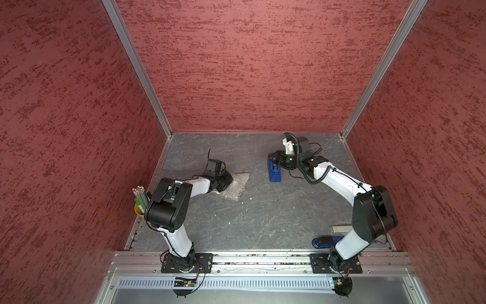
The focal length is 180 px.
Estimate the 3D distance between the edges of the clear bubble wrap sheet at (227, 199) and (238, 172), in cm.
15.4
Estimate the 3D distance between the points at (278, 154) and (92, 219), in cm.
74.3
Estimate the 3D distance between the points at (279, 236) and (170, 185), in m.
0.544
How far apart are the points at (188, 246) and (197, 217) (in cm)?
23.3
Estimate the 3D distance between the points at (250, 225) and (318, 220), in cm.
32.6
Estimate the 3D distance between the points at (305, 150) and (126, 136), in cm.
79.4
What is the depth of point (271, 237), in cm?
82.3
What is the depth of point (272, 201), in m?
0.932
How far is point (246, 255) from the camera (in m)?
0.785
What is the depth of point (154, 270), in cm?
73.5
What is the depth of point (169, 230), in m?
0.499
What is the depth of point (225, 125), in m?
1.226
